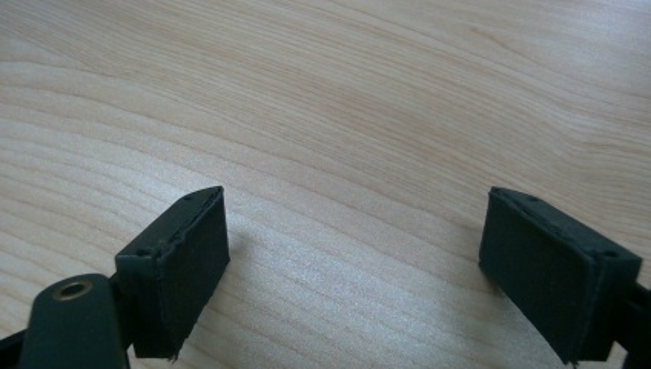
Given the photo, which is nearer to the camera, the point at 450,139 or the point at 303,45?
the point at 450,139

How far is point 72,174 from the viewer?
11.7cm

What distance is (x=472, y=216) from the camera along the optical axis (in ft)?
0.356

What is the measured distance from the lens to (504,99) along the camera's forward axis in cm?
13.2

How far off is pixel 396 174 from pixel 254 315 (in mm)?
65

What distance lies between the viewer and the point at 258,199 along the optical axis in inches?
4.43

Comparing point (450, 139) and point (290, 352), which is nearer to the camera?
point (290, 352)

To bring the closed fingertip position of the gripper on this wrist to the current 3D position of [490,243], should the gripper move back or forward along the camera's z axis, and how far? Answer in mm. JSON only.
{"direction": "back", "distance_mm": 28}

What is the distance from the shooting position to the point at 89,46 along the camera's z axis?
14.9cm

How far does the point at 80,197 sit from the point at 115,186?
1.2 cm

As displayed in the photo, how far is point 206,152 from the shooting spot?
12.1 centimetres

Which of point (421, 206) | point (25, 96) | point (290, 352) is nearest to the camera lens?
point (290, 352)

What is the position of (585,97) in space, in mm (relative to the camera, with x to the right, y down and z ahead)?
(104, -34, 132)

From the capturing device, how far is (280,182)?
0.115 metres

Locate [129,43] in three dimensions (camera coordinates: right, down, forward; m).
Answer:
(-0.088, -0.063, 0.149)

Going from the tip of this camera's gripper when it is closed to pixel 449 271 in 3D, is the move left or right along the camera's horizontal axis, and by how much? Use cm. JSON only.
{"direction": "right", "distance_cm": 2.9}

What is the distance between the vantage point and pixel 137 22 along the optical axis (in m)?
0.157

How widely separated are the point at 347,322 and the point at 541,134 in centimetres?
9.8

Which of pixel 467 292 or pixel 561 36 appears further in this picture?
pixel 561 36

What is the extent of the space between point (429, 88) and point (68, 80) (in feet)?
0.492

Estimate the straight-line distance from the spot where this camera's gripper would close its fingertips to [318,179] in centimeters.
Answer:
1.4

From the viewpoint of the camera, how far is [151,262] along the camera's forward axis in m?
0.058

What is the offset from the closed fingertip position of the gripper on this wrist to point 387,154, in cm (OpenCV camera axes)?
(1.4, -1.7, 0.8)

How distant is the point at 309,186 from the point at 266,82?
0.171ft

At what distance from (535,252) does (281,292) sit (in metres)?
0.066

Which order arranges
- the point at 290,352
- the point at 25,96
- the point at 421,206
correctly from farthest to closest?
the point at 25,96 → the point at 421,206 → the point at 290,352

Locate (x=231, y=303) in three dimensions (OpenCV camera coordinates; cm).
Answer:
(-2.7, 3.5, 9.7)
